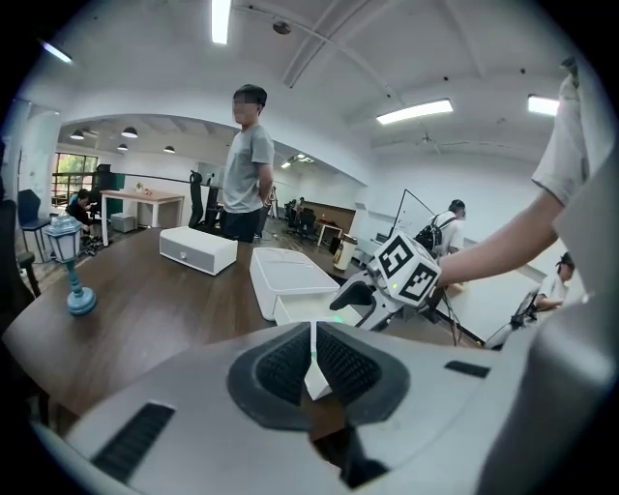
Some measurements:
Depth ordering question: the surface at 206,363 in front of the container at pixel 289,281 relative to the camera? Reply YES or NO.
YES
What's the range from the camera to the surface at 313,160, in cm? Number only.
285.0
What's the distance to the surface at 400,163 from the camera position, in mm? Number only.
2829
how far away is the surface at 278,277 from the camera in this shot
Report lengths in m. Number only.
0.344
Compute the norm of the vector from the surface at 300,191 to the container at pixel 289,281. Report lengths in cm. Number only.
528.7
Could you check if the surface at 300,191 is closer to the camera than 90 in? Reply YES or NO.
NO
